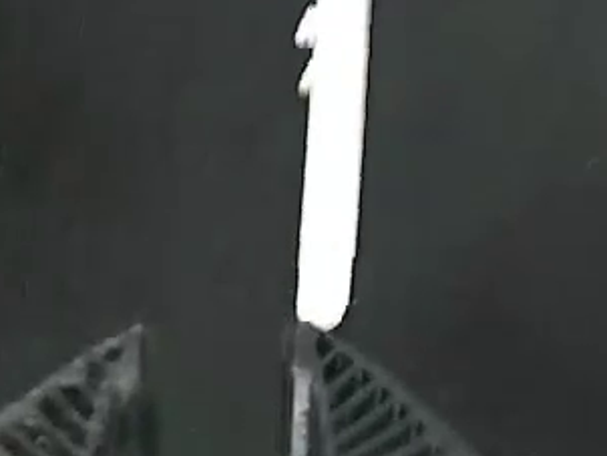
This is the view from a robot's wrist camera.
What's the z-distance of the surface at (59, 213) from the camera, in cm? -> 21.4 centimetres
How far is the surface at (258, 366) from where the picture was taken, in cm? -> 21.7 centimetres
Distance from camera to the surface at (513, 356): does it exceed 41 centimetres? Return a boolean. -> false
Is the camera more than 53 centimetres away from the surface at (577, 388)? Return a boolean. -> false
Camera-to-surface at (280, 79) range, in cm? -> 23.4 centimetres
